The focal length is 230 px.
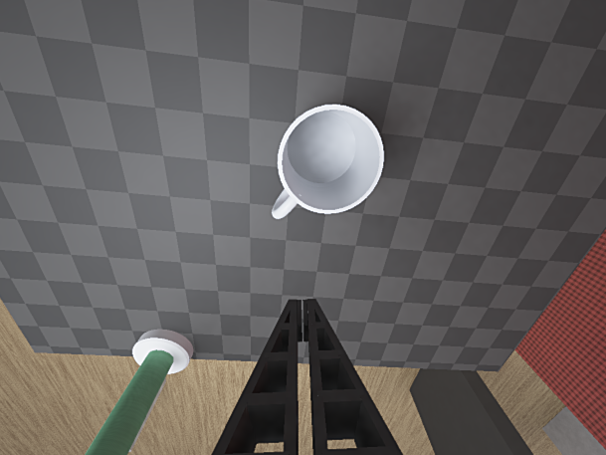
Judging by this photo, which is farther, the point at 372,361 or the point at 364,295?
the point at 372,361

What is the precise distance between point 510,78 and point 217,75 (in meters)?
0.30

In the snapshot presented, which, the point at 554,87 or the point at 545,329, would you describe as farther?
the point at 545,329

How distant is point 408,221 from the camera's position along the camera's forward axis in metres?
0.30

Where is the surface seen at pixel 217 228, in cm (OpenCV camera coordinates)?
(-11.2, 0.1, 30.5)

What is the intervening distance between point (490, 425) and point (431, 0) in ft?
5.30

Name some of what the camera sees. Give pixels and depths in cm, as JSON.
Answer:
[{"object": "mug", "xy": [328, 160], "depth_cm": 26.5}]

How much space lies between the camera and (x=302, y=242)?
31.6 cm

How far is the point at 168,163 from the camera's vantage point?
0.27 metres

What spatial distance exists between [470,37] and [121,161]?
15.06 inches

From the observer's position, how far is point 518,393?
5.963 feet

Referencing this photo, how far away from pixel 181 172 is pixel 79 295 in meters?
0.27

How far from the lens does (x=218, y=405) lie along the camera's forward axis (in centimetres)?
181.8

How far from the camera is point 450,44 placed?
0.22 meters

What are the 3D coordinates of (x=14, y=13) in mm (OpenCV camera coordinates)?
(-255, -189, 211)

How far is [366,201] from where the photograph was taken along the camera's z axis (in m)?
0.29

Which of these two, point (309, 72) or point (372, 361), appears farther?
point (372, 361)

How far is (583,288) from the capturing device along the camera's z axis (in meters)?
0.40
